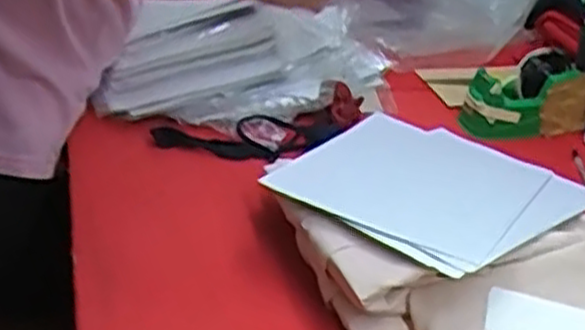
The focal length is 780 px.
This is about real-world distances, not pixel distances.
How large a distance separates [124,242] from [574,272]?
384 millimetres

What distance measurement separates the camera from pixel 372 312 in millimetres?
601

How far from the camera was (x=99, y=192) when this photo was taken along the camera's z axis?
0.74m

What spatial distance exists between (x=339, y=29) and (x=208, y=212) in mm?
414

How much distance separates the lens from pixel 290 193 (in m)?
0.69

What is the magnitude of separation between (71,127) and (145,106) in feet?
0.30

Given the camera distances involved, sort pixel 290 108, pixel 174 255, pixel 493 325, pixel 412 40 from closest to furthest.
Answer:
pixel 493 325
pixel 174 255
pixel 290 108
pixel 412 40

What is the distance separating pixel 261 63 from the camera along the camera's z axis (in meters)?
0.95

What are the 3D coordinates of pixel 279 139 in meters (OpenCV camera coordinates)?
(-0.014, -0.028, 0.872)

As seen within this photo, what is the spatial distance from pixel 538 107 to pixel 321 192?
36.1 centimetres

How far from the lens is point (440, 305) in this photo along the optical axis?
61.3cm

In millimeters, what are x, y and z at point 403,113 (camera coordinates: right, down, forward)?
(149, -69, 1049)

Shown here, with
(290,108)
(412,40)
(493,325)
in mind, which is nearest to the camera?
(493,325)

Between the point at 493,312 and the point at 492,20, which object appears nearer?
the point at 493,312

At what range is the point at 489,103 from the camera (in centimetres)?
90.9

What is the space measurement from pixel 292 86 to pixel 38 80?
0.30 metres

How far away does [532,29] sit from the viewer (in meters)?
1.15

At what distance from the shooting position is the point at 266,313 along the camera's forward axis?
2.159ft

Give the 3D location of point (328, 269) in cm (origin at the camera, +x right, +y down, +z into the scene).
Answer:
(2.9, 8.4, 62.9)

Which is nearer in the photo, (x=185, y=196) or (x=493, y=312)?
(x=493, y=312)

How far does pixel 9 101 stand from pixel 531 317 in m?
0.53

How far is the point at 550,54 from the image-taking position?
0.94 m

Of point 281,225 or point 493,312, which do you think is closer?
point 493,312
